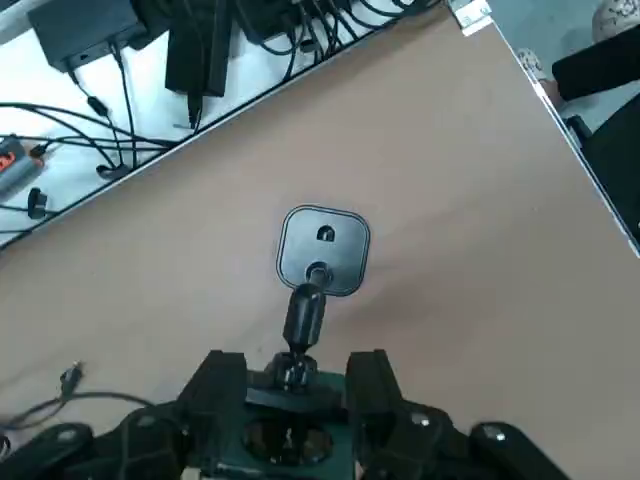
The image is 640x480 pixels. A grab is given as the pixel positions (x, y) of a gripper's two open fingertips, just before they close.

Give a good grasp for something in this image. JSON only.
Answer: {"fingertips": [[55, 370], [87, 383]]}

